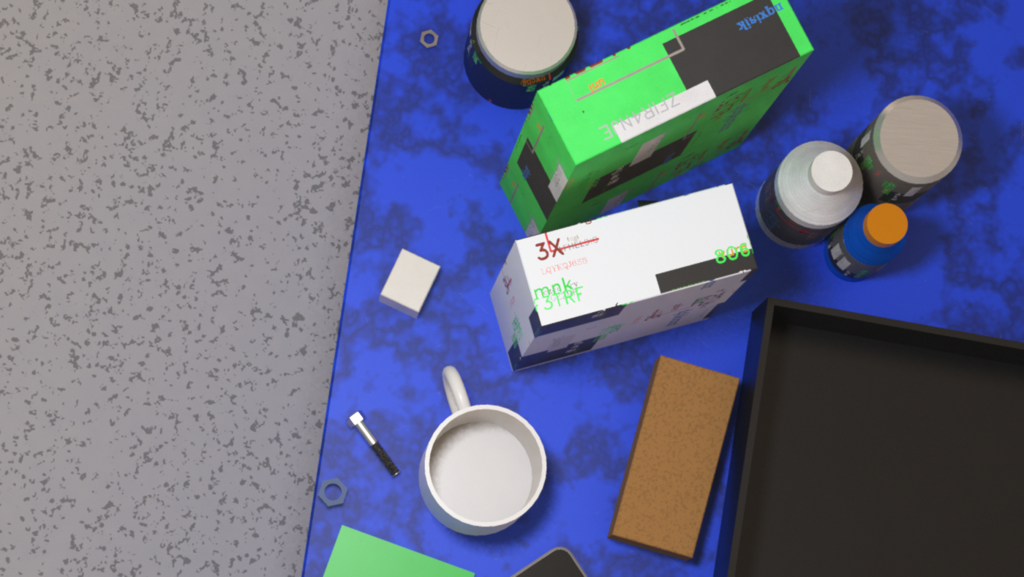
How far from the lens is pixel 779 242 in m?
2.006

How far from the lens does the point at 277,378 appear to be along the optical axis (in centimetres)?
258.2

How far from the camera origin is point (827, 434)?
78.19 inches

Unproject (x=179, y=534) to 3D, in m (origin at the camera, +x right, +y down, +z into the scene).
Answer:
(-0.322, 0.237, 2.548)

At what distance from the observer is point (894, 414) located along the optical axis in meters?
1.993

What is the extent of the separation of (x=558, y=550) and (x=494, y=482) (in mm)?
69

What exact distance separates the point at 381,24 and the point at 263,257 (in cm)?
26.6

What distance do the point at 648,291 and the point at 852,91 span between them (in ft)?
1.137

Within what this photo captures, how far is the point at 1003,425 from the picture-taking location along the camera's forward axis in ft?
6.561

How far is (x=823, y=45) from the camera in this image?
2042mm

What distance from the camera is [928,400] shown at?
1998mm

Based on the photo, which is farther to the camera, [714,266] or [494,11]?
[494,11]

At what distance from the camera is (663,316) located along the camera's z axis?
1.904 m

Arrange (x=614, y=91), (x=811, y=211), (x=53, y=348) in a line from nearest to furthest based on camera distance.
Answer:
(x=614, y=91), (x=811, y=211), (x=53, y=348)

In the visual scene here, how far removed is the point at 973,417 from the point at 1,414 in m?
1.011

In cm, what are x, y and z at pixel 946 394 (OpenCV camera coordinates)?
(33.0, 8.0, 200.0)

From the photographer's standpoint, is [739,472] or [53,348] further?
[53,348]
